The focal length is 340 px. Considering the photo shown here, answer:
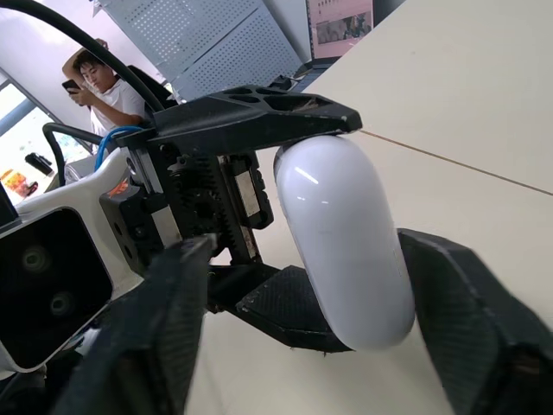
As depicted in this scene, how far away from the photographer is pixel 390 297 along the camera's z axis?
7.4cm

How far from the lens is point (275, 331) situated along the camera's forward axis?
0.355 feet

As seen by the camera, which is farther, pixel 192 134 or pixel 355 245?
pixel 192 134

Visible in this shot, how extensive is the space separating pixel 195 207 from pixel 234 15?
1111 millimetres

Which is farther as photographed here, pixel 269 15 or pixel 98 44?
pixel 269 15

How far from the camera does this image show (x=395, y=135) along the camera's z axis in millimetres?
388

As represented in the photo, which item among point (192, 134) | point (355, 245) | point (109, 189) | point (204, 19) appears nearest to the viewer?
point (355, 245)

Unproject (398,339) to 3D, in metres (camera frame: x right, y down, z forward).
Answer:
(0.028, 0.030, 0.078)

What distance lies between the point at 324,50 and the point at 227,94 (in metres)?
1.081

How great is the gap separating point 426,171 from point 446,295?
27.9 centimetres

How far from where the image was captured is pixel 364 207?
0.070m

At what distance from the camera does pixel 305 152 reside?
0.245ft

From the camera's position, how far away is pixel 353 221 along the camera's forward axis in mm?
70

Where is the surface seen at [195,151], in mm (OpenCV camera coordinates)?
(-26, -19, 108)

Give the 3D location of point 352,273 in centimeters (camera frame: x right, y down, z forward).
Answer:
(1.6, 1.4, 7.2)

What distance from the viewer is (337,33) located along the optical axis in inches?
39.17

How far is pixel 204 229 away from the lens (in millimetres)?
141

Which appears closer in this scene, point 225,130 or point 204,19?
point 225,130

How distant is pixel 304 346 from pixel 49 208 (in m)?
0.105

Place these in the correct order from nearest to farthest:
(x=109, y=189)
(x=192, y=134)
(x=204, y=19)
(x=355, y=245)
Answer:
(x=355, y=245) < (x=192, y=134) < (x=109, y=189) < (x=204, y=19)

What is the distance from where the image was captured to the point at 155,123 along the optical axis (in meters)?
0.125

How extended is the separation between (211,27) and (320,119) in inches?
45.30

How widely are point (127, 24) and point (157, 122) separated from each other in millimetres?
1124
